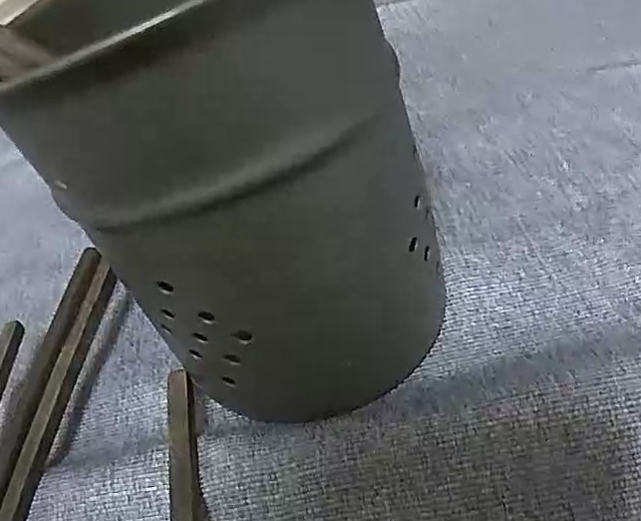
So how far away from us is point (351, 475) in this picture? Reply in plain English.

In this image, the depth of point (351, 475) is roughly 12.7 centimeters.

Need the closer of point (20, 254) and point (417, 377) to the camera. Reply in plain English.

From the camera's viewpoint, the closer of point (20, 254) and point (417, 377) is point (417, 377).

Which one is more in the foreground, point (145, 168) or point (613, 469)? Reply in plain English.

Between point (145, 168) and point (613, 469), the one that comes first in depth is point (145, 168).

From where this photo was taken, how far away is point (27, 219)? Reply in plain English.

The image puts point (27, 219) at a depth of 26.2 centimeters.

Give the depth of point (148, 355) relative to the camera. Reply in plain English.

Looking through the camera, point (148, 355) is about 17.2 centimeters away.

Measure point (351, 475) to point (613, 469), straight line. Reply in plain English.

The 3D distance between point (351, 475) and point (613, 469) comes to 5.8 centimeters.

